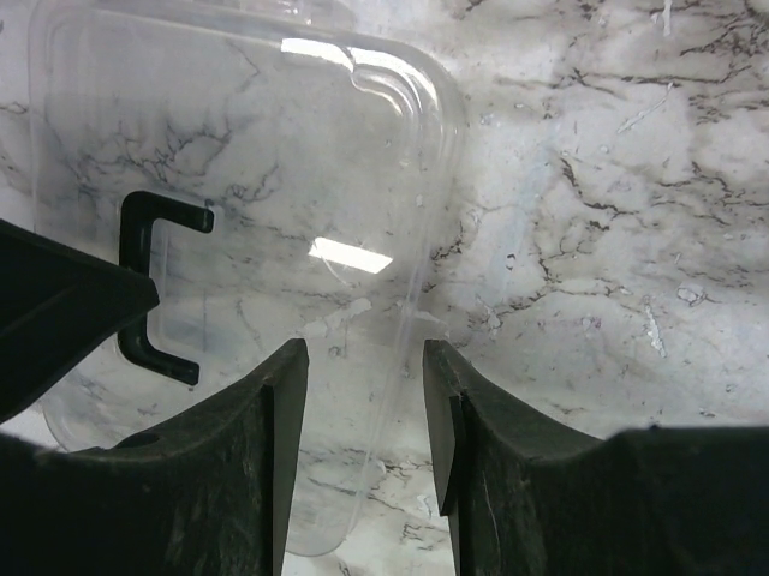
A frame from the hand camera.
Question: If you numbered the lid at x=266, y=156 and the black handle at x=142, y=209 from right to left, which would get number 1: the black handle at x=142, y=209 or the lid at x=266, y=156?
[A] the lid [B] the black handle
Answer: [A] the lid

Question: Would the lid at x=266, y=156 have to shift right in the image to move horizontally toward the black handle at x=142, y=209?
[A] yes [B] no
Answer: [B] no

